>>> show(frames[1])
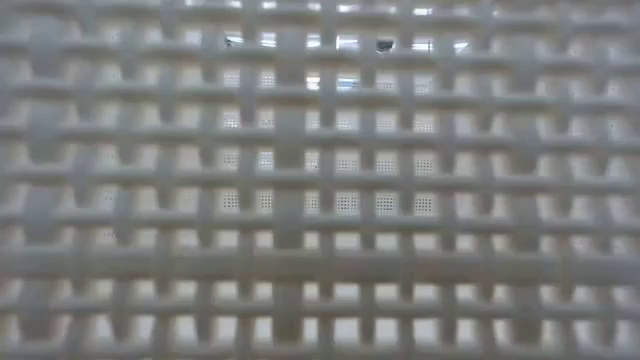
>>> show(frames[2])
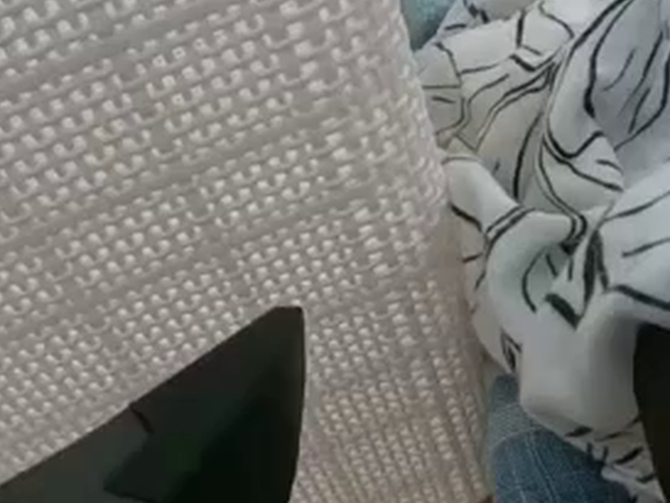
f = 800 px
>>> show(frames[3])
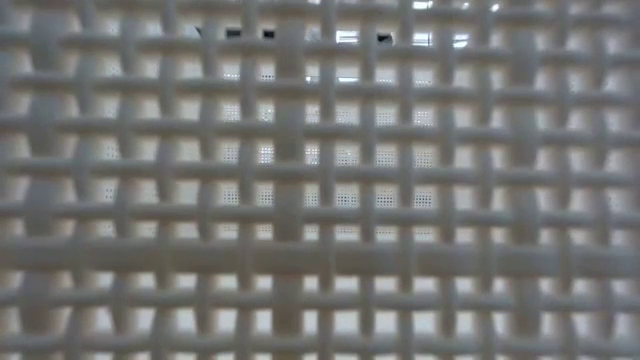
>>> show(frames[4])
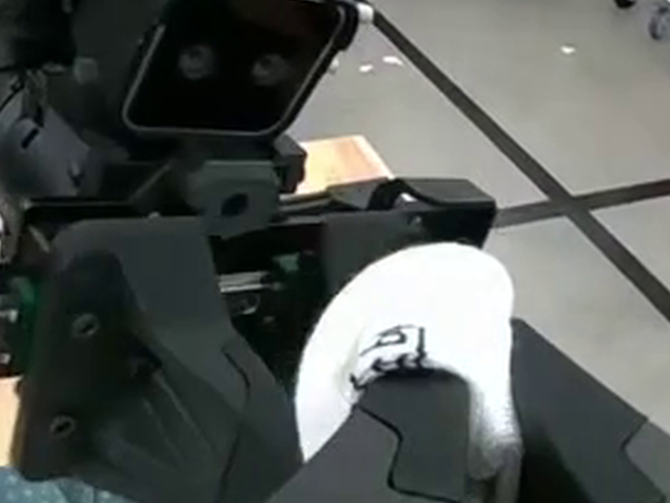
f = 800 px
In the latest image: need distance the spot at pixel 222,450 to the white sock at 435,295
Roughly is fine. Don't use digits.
Sixty-three millimetres.
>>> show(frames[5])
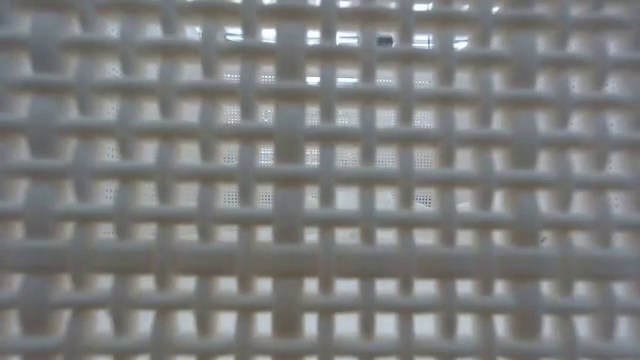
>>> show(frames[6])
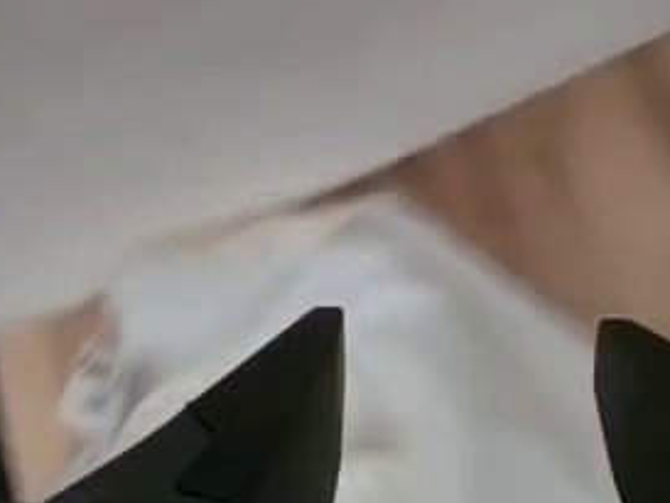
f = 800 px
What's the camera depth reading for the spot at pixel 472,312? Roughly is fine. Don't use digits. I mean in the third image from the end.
Ninety-nine millimetres.
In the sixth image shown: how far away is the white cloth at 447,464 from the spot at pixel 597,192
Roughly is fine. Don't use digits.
Ninety-six millimetres.
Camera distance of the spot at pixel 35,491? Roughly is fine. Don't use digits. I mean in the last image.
Three hundred forty-six millimetres.
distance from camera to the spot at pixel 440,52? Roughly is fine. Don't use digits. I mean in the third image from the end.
Two thousand seven hundred seventy-seven millimetres.
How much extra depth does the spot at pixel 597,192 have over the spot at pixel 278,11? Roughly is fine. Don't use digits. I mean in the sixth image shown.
One hundred ten millimetres.
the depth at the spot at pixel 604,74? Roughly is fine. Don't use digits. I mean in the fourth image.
Two thousand seven hundred forty-two millimetres.
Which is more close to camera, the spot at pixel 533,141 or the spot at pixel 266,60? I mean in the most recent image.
The spot at pixel 266,60.
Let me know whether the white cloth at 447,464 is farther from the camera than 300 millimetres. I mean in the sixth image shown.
No.
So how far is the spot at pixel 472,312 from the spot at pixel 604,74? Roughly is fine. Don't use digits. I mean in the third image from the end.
Two thousand eight hundred eighty-one millimetres.
